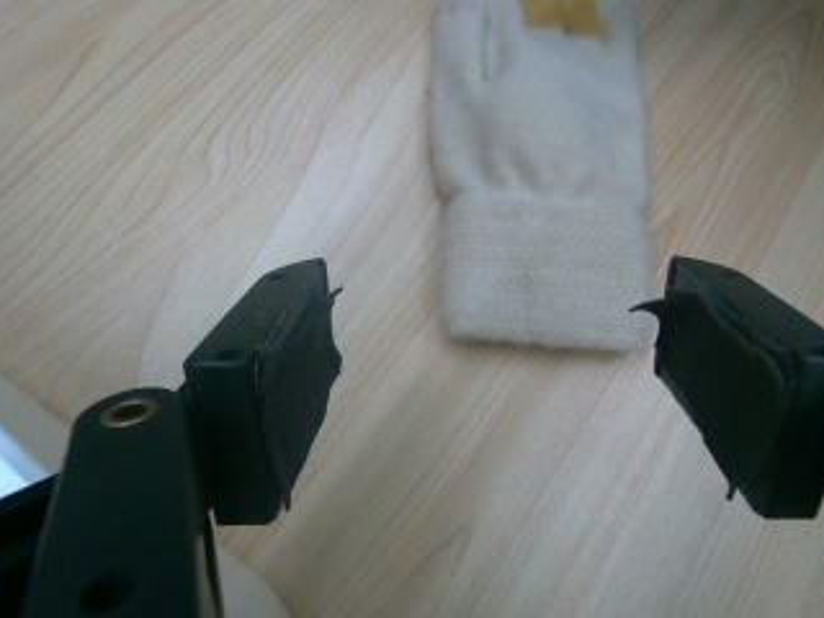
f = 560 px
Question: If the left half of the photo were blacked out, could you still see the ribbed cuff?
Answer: Yes.

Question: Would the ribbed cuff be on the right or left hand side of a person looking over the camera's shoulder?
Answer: Right.

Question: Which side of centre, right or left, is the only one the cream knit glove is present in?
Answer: Right.

